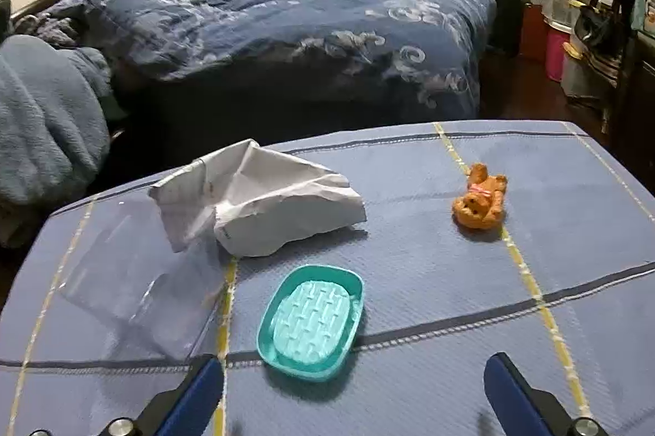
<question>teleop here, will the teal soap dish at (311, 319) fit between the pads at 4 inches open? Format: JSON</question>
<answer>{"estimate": true}</answer>
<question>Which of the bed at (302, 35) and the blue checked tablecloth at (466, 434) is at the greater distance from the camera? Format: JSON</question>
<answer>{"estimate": "bed"}</answer>
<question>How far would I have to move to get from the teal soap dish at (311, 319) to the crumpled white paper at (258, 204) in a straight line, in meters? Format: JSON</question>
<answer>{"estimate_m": 0.066}</answer>
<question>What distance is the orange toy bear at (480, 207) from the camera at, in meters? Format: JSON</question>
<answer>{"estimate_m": 0.177}</answer>
